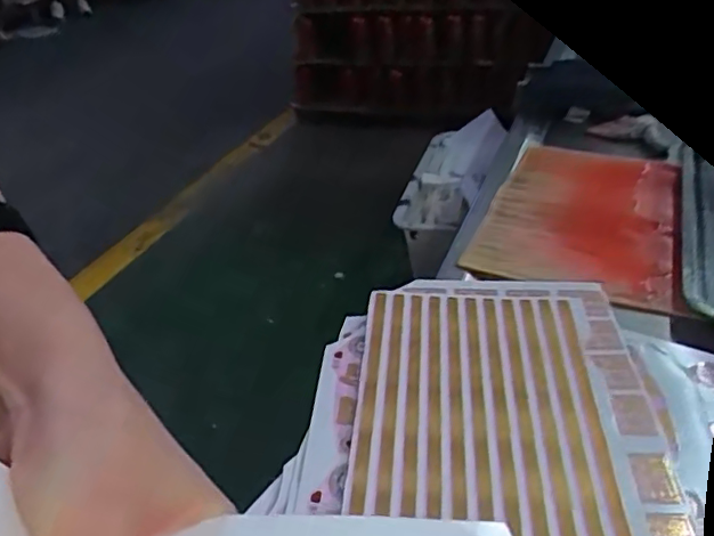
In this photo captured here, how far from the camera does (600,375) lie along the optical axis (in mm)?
486

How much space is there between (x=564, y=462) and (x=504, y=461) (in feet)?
0.123

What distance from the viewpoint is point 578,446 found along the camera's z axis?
1.399ft

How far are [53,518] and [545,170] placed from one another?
69.9cm

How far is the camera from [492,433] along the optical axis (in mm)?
431

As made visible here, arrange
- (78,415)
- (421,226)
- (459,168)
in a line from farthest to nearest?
(459,168) → (421,226) → (78,415)

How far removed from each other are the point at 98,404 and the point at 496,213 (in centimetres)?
54.0

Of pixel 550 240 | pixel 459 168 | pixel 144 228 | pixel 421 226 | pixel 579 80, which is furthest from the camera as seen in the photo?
pixel 144 228

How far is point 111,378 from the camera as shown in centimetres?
25.0

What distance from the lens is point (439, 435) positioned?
43.9cm

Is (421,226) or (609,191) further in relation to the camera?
(421,226)

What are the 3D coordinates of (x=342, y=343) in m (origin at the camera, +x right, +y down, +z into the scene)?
(-0.011, 0.059, 0.522)

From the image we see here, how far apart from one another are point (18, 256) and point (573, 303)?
1.420 feet

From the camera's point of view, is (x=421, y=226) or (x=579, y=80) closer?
(x=579, y=80)

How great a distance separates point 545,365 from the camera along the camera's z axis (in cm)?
48.2

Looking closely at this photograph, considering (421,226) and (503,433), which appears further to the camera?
(421,226)

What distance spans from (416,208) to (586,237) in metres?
1.156

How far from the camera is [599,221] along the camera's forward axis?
0.699 metres

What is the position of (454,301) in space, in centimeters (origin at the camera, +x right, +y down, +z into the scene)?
(8.3, 2.9, 56.6)

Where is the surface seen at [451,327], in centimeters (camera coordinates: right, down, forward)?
(7.6, 4.9, 54.1)

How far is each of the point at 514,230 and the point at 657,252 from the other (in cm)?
13.9

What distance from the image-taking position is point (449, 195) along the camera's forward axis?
1.815m

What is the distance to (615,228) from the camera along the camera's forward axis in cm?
69.0
